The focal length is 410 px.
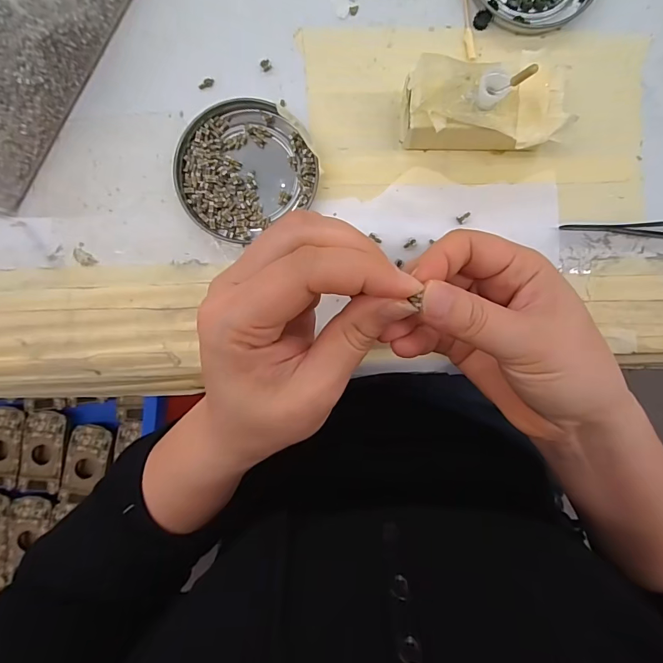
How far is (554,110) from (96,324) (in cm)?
27.5

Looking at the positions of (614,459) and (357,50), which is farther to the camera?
(357,50)

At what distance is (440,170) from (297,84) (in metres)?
0.098

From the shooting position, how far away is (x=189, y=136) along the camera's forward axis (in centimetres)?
23.7

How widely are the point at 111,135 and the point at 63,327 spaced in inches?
4.52

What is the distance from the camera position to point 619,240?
22.2 cm

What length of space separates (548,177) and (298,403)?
0.622 feet

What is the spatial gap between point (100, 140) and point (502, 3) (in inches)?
9.81

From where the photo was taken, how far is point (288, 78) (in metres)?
0.233

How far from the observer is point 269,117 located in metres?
0.234

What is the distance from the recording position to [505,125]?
19.3 centimetres

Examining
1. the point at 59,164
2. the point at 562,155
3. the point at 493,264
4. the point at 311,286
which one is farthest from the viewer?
the point at 59,164

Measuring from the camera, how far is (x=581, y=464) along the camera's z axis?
209 mm

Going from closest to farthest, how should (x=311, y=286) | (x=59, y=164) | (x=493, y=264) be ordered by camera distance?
(x=311, y=286), (x=493, y=264), (x=59, y=164)

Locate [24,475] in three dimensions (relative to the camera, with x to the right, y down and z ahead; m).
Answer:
(-0.375, 0.174, 0.582)

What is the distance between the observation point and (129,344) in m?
0.256

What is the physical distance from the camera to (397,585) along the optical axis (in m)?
0.194

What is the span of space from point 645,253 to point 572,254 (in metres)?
0.043

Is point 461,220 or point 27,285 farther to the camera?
point 27,285

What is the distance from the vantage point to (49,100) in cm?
23.5

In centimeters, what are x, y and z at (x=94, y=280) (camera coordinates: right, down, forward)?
(-13.5, -3.2, 25.6)

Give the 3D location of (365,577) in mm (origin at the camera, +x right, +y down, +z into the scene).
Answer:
(18, 110, 199)
